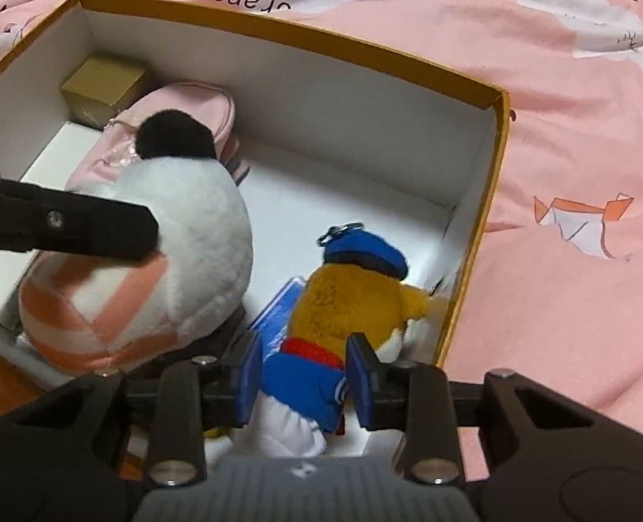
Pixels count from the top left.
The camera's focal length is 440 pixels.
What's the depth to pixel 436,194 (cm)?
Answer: It's roughly 29cm from the lens.
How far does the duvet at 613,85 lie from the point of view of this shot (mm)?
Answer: Around 364mm.
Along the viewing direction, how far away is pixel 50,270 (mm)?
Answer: Approximately 129mm.
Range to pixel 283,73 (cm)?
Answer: Pixel 283,73 sits about 25cm away.
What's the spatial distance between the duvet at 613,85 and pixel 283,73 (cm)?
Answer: Around 35cm, point to point.
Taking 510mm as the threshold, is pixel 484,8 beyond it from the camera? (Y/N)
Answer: N.
